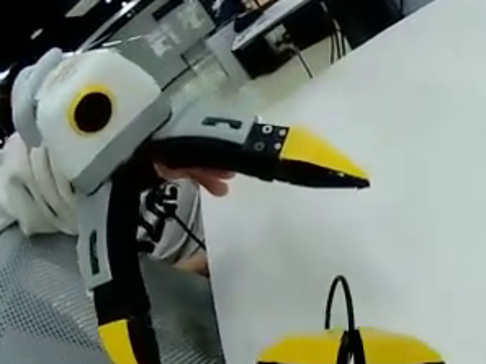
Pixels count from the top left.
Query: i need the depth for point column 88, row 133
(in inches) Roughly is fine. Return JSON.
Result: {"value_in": 7}
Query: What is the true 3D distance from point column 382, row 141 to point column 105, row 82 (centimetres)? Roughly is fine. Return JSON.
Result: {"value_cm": 24}
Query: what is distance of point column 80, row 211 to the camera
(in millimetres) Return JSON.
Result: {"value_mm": 202}
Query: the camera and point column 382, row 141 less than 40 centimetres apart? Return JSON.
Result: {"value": true}
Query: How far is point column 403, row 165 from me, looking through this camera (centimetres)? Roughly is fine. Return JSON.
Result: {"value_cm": 26}
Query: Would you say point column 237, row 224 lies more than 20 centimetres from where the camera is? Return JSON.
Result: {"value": true}
